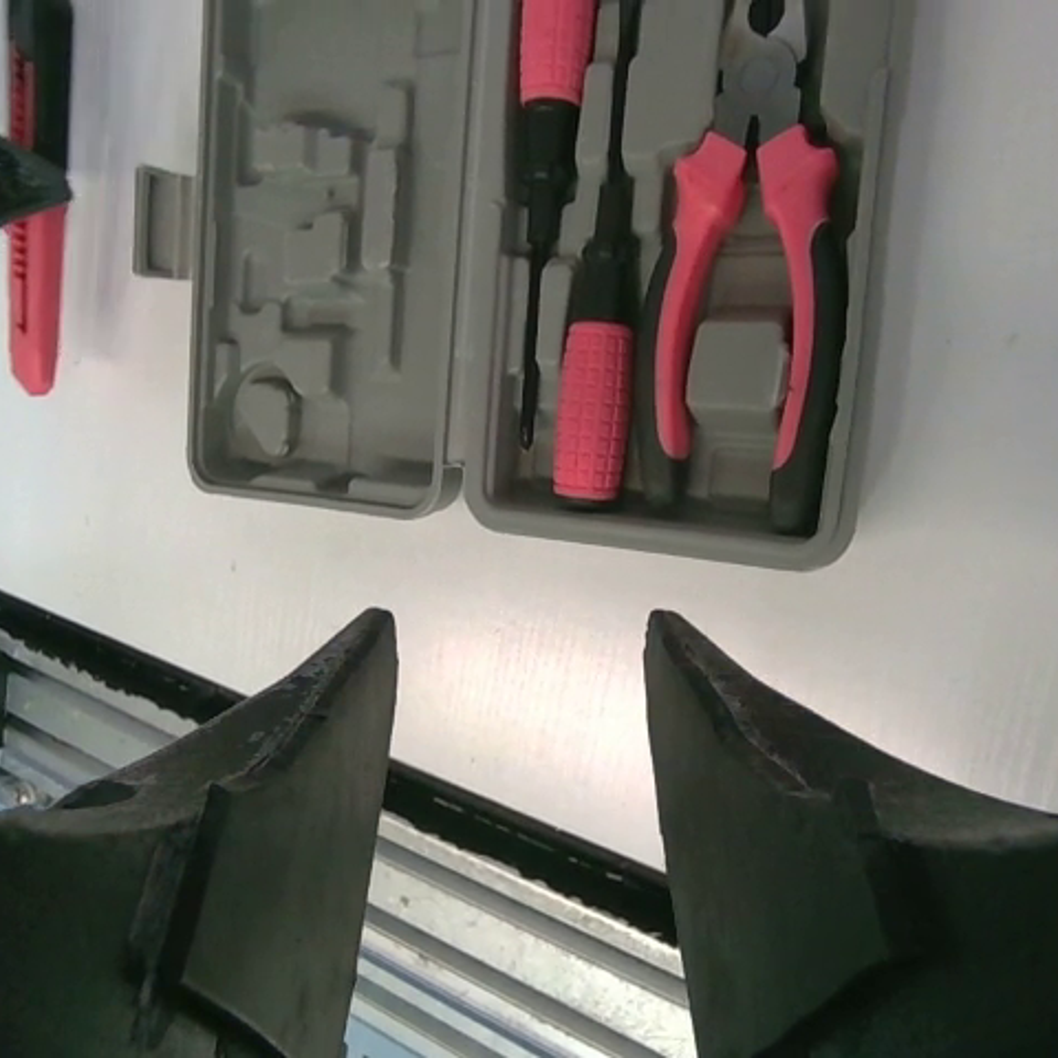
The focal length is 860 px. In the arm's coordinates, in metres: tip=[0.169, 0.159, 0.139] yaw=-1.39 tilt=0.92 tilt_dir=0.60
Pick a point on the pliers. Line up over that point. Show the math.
Pliers: at (754, 126)
Spot straight below the gripper: (701, 561)
Error right in the image ≈ 0.012 m
Error up in the image ≈ 0.120 m
Image right, in the arm's axes = (cos(yaw), sin(yaw)) = (cos(-1.39), sin(-1.39)) = (0.180, -0.984)
Image up, in the arm's axes = (-sin(yaw), cos(yaw)) = (0.984, 0.180)
Move = error right · image right + error up · image up = 0.012 · (0.180, -0.984) + 0.120 · (0.984, 0.180) = (0.120, 0.010) m
New position = tip + move = (0.169, 0.159) + (0.120, 0.010) = (0.289, 0.169) m
Length of the move = √(0.120² + 0.010²) = 0.120 m
Lined up to begin with (within 0.02 m)? 0.120 ≥ 0.02, so no
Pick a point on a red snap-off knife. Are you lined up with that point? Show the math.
Red snap-off knife: at (49, 131)
Spot straight below the gripper: (701, 561)
Error right in the image ≈ -0.260 m
Error up in the image ≈ 0.157 m
Image right, in the arm's axes = (cos(yaw), sin(yaw)) = (cos(-1.39), sin(-1.39)) = (0.180, -0.984)
Image up, in the arm's axes = (-sin(yaw), cos(yaw)) = (0.984, 0.180)
Move = error right · image right + error up · image up = -0.260 · (0.180, -0.984) + 0.157 · (0.984, 0.180) = (0.108, 0.284) m
New position = tip + move = (0.169, 0.159) + (0.108, 0.284) = (0.277, 0.443) m
Length of the move = √(0.108² + 0.284²) = 0.304 m
Lined up (within 0.02 m)? 0.304 ≥ 0.02, so no
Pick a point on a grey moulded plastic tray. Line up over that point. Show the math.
Grey moulded plastic tray: at (342, 232)
Spot straight below the gripper: (701, 561)
Error right in the image ≈ -0.135 m
Error up in the image ≈ 0.109 m
Image right, in the arm's axes = (cos(yaw), sin(yaw)) = (cos(-1.39), sin(-1.39)) = (0.180, -0.984)
Image up, in the arm's axes = (-sin(yaw), cos(yaw)) = (0.984, 0.180)
Move = error right · image right + error up · image up = -0.135 · (0.180, -0.984) + 0.109 · (0.984, 0.180) = (0.083, 0.152) m
New position = tip + move = (0.169, 0.159) + (0.083, 0.152) = (0.252, 0.311) m
Length of the move = √(0.083² + 0.152²) = 0.173 m
Lined up to begin with (within 0.02 m)? 0.173 ≥ 0.02, so no
